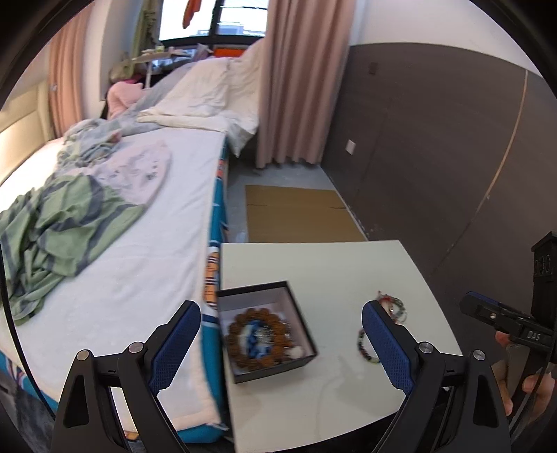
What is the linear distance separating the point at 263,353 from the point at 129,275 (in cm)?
26.4

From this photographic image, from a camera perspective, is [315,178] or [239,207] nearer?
[239,207]

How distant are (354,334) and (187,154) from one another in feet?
2.53

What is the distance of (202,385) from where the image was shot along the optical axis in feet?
0.71

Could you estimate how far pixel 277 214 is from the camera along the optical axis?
1250mm

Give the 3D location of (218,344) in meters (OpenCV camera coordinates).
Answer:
(-0.089, 0.148, 0.277)

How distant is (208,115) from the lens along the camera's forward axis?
98.4cm

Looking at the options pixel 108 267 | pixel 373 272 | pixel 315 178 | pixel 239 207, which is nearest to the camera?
pixel 108 267

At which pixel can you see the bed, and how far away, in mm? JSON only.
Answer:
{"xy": [138, 244], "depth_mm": 360}

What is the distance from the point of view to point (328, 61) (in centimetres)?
113.4

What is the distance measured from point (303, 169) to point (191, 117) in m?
1.07

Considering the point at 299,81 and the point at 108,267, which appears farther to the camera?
the point at 299,81

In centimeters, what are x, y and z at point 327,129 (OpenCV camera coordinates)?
(39.8, -93.9, 157.7)

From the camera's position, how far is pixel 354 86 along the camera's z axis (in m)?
1.18

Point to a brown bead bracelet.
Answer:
[259,337]

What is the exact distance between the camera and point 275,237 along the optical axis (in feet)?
3.63

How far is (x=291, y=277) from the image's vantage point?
377 millimetres

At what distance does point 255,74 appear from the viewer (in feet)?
4.19

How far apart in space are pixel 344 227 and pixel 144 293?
115.5 cm
